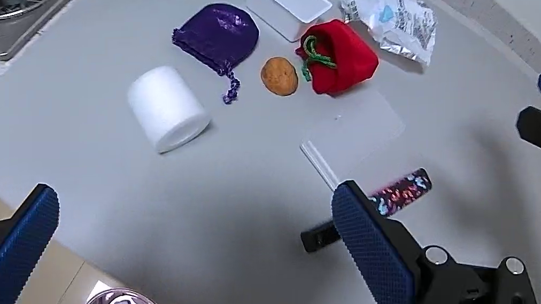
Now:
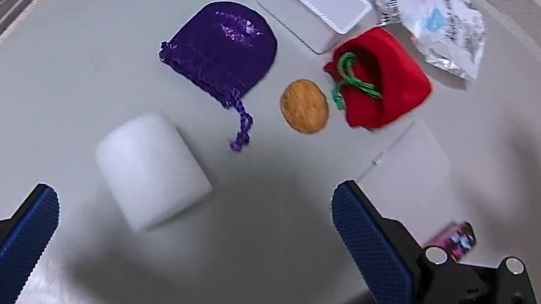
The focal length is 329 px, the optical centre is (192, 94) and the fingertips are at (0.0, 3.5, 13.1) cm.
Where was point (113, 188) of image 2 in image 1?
[140, 118]
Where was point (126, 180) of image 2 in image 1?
[151, 111]
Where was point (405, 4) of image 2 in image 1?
[363, 4]
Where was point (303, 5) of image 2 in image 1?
[279, 5]
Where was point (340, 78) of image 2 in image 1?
[306, 56]
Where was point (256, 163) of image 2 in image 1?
[242, 112]
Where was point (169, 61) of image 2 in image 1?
[179, 42]
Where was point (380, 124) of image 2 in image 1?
[338, 90]
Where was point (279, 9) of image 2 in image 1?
[261, 9]
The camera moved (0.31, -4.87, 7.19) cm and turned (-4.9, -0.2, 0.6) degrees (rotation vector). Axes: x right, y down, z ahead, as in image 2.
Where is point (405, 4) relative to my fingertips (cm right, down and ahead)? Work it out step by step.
Same point in image 1: (363, 4)
Lens distortion: too large to triangulate
Estimated depth ≈ 22.2 cm
Right of the camera ≈ 17.6 cm
Down from the camera ≈ -7.4 cm
From the fingertips = (right, down, depth) − fingertips = (17.6, -7.4, 22.2) − (0.0, 3.5, 13.1) = (17.6, -10.9, 9.1) cm
Would closing now pinch that exact spot? no
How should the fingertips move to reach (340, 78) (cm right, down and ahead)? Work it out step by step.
Same point in image 1: (306, 56)
Lens distortion: large, but it has little effect on this depth
Without the rotation = (306, 56) rotated by (4.9, 0.2, -0.6) degrees = (308, 26)
Parallax in y = 26 − 78 = -52 px
Pixels from centre = 26 − 94 = -68 px
Depth = (focal length × move down − pixels from centre × move ahead) / parallax = (329 × (-4.87) − (-68) × 7.19) / (-52) = (-1602.23 − (-488.92)) / (-52) = -1113.31 / (-52) = 21.4 cm
Right of the camera ≈ 10.4 cm
Down from the camera ≈ -1.1 cm
From the fingertips = (right, down, depth) − fingertips = (10.4, -1.1, 21.4) − (0.0, 3.5, 13.1) = (10.4, -4.6, 8.3) cm
Would closing now pinch that exact spot? no
